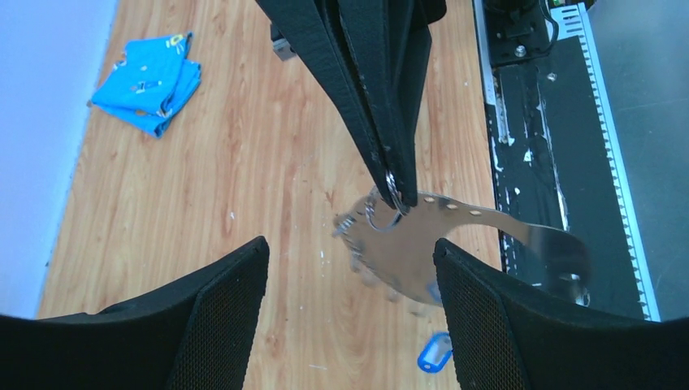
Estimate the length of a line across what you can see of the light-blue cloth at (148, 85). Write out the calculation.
Actual size ~ 18.4 cm
Opposite edges: (126, 120), (181, 35)
Apparent size = sqrt((181 - 126)**2 + (120 - 35)**2) = 101 px
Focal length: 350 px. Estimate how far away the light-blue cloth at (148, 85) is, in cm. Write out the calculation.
Distance = focal length * actual size / apparent size = 350 * 18.4 / 101 = 63.8 cm
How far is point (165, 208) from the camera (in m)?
0.548
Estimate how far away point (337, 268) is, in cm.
43.7
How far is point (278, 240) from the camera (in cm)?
47.3
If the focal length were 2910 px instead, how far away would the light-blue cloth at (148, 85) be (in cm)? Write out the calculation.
Distance = focal length * actual size / apparent size = 2910 * 18.4 / 101 = 530.1 cm
